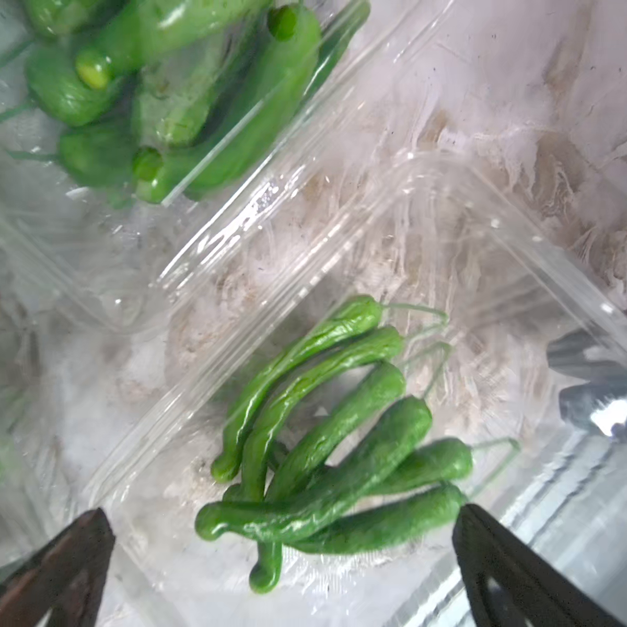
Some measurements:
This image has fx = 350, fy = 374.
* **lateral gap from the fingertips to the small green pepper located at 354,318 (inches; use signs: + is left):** -1.2
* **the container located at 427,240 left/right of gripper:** right
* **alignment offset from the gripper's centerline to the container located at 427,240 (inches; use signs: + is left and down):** (-3.1, -1.5)
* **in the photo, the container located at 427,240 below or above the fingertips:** above
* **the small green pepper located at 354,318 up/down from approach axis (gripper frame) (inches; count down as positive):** -0.7
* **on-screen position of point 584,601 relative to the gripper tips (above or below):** below
